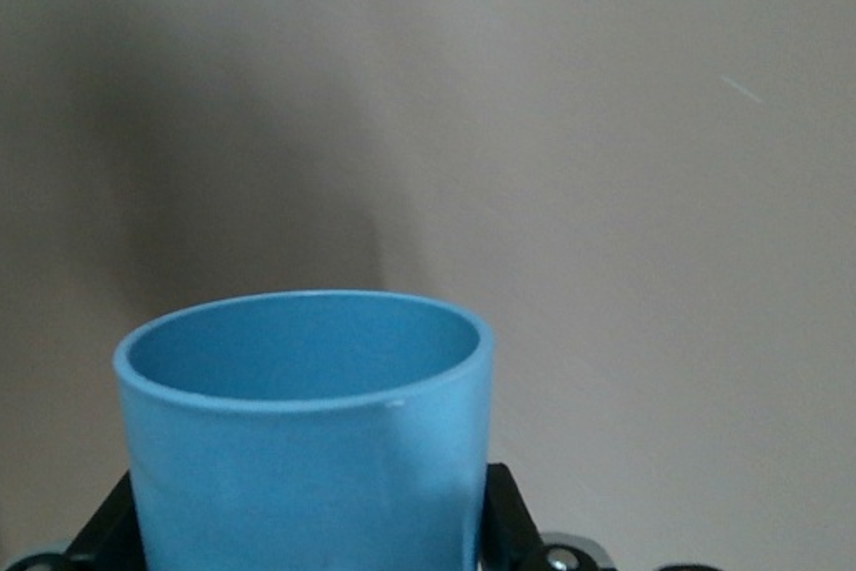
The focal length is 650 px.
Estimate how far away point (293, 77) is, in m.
0.229
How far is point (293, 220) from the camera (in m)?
0.227
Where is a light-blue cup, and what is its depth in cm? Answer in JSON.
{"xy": [308, 427], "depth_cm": 10.2}
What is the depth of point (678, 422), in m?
0.223
